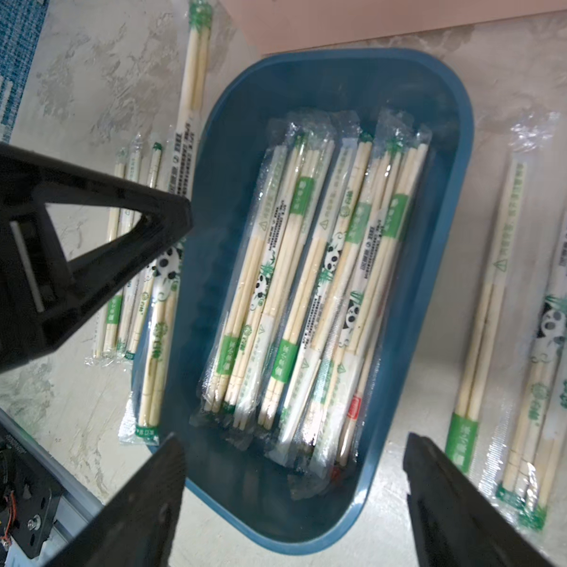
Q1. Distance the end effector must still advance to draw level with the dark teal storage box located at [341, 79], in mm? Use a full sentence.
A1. The gripper's remaining advance to be level with the dark teal storage box located at [341, 79] is 160 millimeters.

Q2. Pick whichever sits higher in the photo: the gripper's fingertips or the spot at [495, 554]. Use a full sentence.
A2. The gripper's fingertips are higher in the photo.

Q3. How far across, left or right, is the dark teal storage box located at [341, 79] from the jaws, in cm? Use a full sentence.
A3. Seen from the wrist camera, the dark teal storage box located at [341, 79] is offset from the fingertips by 2.6 centimeters right.

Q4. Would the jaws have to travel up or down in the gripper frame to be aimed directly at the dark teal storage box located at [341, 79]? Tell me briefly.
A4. Shift up.

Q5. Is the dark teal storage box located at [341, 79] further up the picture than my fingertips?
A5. Yes.

